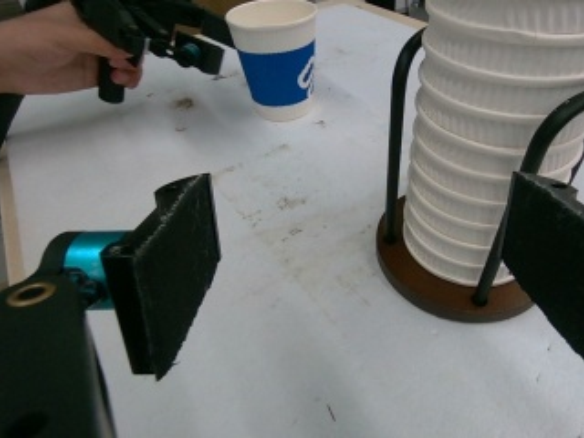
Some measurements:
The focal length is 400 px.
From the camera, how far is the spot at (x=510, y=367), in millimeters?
In camera coordinates, the spot at (x=510, y=367) has a depth of 188mm.

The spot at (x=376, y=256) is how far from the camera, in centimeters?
Relative to the camera, the spot at (x=376, y=256) sits at a depth of 25cm.

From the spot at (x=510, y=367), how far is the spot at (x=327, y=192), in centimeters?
Going straight from the spot at (x=510, y=367) to the spot at (x=327, y=192) covers 17cm.

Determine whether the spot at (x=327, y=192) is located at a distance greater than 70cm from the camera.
No

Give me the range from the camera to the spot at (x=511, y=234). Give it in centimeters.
Along the camera's viewing axis, the spot at (x=511, y=234) is 10cm out.

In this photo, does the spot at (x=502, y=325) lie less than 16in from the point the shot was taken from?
Yes

